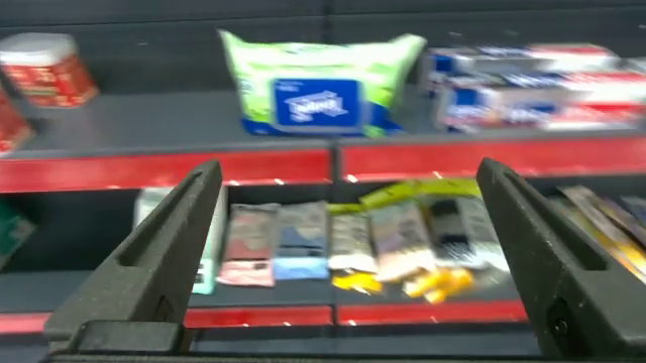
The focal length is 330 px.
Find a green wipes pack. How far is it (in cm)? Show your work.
Location: (319, 89)
Endpoints: (236, 82), (400, 85)
Apparent span = √((400 − 236)² + (85 − 82)²) = 164 px
Actual span ≈ 17.7 cm
Distance = focal length × actual span ÷ apparent span = 330 × 17.7 ÷ 164 = 35.6 cm
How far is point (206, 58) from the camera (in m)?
0.58
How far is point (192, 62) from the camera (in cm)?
57.4
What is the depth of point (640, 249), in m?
0.72
